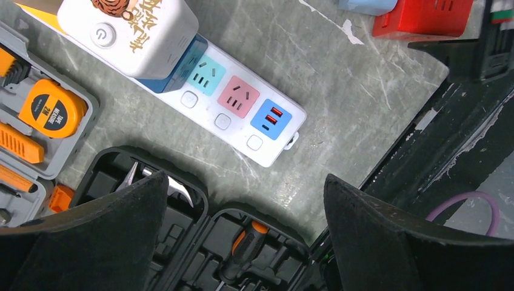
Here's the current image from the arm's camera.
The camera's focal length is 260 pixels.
Compared with the fingertips, the white charger at 138,33 sits off to the side by 62 millimeters left.
The image puts the tool case at 200,228 at a depth of 324 millimeters.
The remaining forward travel before the fingers are even with the white charger at 138,33 is 63 millimeters.
The arm's lateral step to align the jaws with the tool case at 200,228 is 63 millimeters left.
